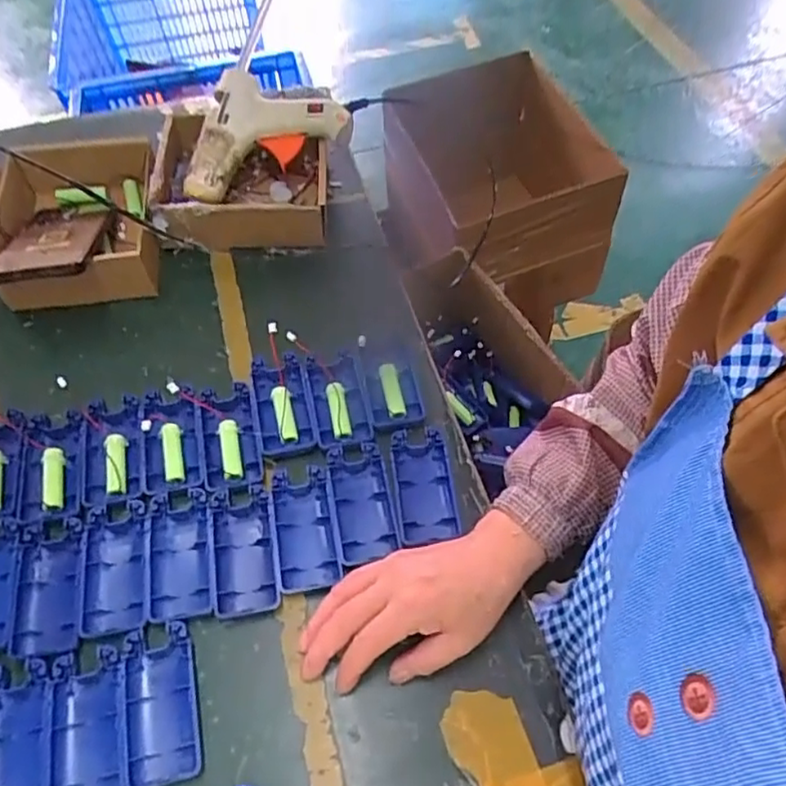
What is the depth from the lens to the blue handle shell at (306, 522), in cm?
48.1
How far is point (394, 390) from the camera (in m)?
0.534
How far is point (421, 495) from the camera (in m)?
0.497
